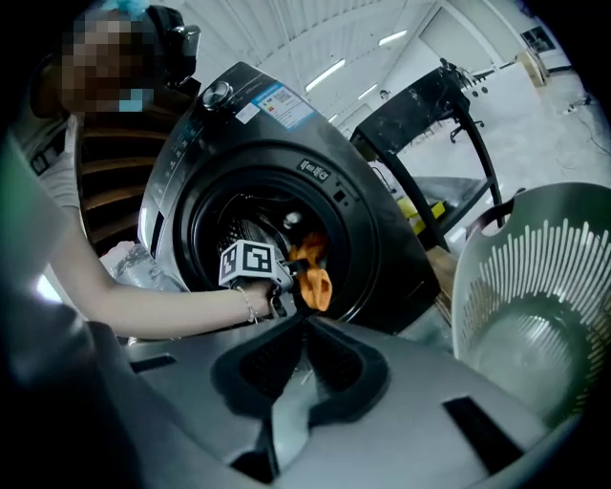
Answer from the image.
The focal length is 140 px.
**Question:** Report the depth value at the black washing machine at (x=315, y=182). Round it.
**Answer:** Close to 10 inches.

